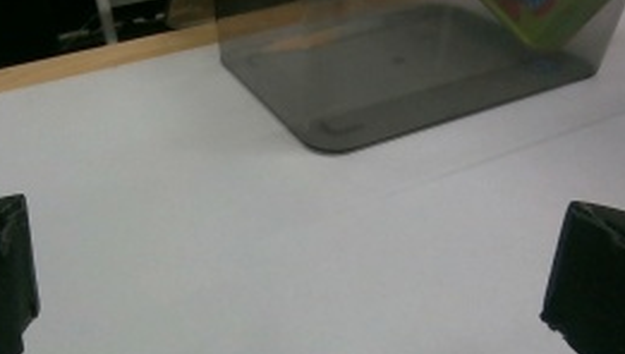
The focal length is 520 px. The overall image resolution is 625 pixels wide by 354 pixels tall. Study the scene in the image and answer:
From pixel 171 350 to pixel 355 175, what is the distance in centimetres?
13.8

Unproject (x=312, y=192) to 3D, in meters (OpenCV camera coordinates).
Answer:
(-0.001, 0.008, 0.274)

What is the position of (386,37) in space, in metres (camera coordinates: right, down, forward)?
(0.036, -0.070, 0.270)

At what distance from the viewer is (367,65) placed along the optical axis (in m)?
0.274

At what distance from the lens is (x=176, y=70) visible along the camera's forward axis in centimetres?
38.8

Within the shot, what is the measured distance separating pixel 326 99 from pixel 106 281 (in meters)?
0.145

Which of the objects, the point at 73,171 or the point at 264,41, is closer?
the point at 73,171

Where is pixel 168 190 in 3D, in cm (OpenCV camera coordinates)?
(-7.8, 0.7, 27.3)

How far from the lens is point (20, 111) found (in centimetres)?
33.8

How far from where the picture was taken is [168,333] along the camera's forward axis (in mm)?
200

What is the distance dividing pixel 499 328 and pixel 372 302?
48 millimetres

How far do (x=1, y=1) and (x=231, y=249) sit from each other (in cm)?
164.3

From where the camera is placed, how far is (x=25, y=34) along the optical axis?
1.539m

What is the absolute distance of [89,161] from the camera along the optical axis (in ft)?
0.958

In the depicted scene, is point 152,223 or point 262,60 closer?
point 152,223

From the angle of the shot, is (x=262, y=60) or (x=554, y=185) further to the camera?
(x=262, y=60)

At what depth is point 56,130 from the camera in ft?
1.045

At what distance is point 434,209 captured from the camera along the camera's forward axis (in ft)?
0.873

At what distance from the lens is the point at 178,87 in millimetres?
367

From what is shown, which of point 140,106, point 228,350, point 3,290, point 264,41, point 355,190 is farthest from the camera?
point 140,106

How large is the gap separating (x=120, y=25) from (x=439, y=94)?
5.130 ft

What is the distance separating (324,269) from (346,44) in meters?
0.110

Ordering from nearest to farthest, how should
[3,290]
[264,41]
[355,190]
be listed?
[3,290], [355,190], [264,41]
